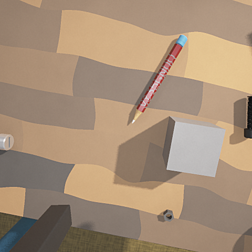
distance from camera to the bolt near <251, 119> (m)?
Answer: It's 0.175m away.
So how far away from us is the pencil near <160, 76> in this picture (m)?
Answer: It's 0.178m away.
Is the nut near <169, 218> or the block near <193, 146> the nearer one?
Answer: That would be the block.
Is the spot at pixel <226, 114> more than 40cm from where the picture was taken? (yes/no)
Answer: No
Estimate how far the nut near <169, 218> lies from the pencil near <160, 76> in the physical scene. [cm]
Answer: 14.2cm
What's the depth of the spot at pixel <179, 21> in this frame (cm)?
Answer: I'd estimate 17.6cm.
